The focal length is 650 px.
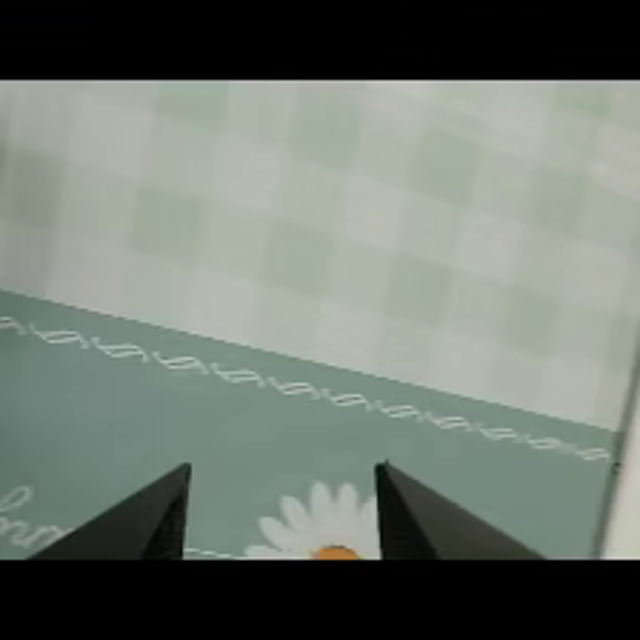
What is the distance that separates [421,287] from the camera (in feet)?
1.375

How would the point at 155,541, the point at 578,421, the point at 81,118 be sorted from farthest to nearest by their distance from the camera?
the point at 578,421 → the point at 81,118 → the point at 155,541

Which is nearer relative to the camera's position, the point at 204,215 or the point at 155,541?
the point at 155,541

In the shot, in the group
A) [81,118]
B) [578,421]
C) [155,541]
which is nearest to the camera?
[155,541]

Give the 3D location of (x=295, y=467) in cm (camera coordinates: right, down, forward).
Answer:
(1.2, 7.1, 41.8)

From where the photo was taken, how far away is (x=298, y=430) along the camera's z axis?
41.5 cm

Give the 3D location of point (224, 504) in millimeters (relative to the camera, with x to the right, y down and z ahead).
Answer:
(-34, 93, 413)

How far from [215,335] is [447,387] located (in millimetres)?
156

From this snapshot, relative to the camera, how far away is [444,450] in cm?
43.4

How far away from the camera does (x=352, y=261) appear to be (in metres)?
0.409

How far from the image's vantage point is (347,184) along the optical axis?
40.2 cm

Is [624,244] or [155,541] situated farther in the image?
[624,244]

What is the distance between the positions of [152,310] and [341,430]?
5.54 inches

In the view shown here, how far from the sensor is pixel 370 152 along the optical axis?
0.402 metres

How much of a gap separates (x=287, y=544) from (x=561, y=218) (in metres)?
0.279

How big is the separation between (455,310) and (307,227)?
112 millimetres

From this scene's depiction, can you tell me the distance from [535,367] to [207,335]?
22.1 cm

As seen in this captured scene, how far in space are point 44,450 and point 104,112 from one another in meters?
0.198

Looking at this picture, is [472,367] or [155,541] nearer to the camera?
[155,541]

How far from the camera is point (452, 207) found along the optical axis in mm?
417

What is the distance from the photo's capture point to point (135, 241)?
38.2cm

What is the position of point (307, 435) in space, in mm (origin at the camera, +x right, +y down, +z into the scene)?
(19, 50, 417)

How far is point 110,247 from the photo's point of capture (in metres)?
0.380
